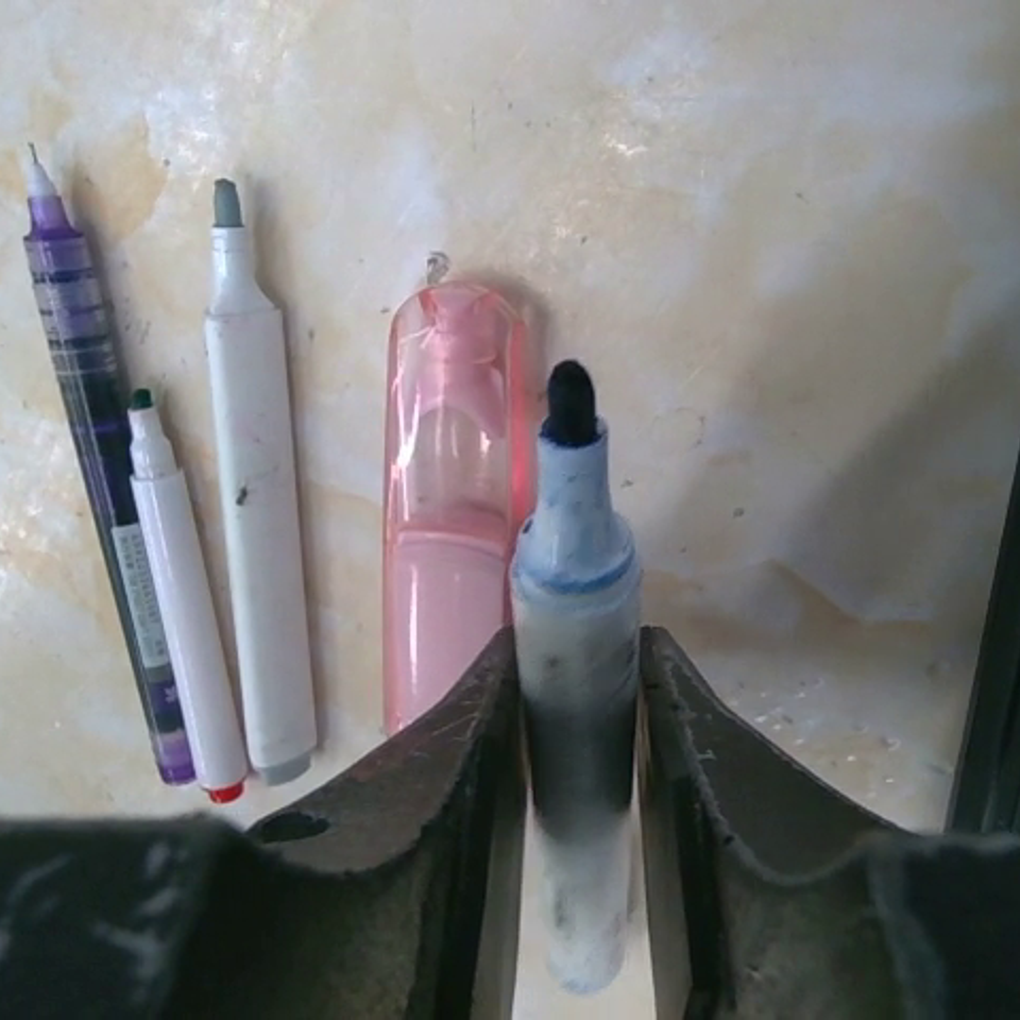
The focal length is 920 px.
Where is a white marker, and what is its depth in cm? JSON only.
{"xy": [243, 324], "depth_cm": 14.6}
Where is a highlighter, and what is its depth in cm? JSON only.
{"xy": [455, 394], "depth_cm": 13.8}
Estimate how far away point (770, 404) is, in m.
0.14
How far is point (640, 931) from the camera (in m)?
0.18
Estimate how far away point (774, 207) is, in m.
0.13
